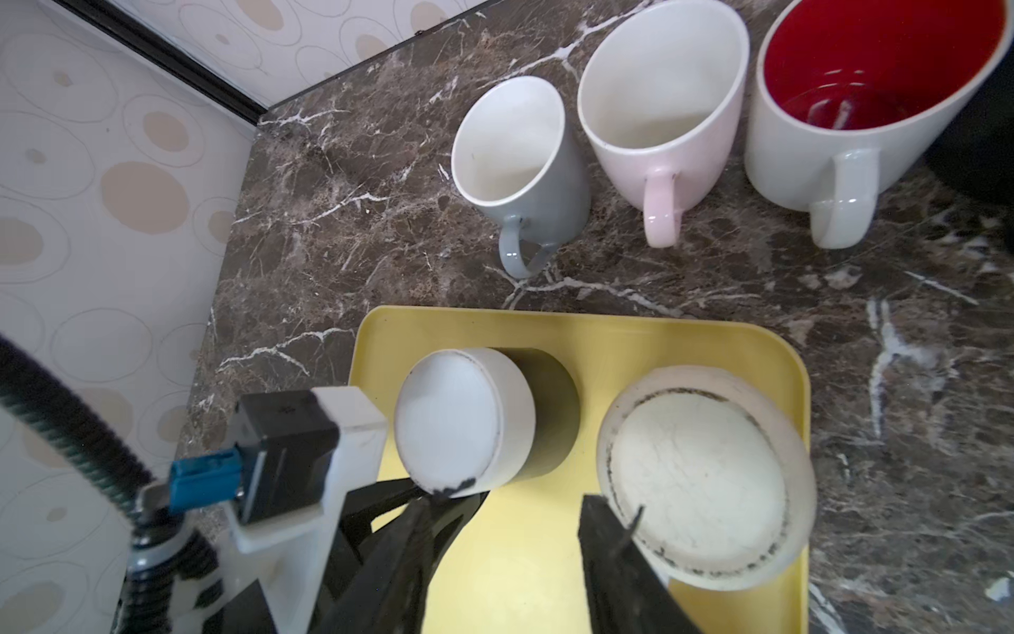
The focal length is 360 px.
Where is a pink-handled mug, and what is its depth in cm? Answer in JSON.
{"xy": [660, 91], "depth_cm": 22.0}
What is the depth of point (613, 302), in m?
0.27
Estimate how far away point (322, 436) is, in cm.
12.0
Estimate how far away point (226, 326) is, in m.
0.56
